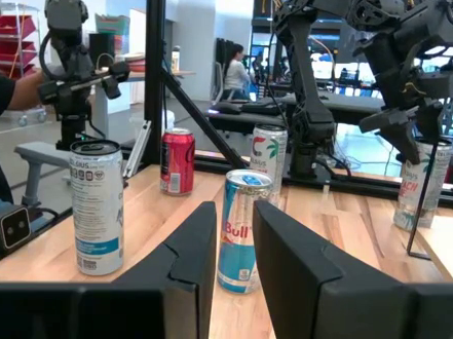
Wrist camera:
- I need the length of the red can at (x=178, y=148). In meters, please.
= 0.124
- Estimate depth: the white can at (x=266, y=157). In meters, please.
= 0.539
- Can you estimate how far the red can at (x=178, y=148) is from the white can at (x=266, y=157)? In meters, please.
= 0.160
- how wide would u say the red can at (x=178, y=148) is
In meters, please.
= 0.059
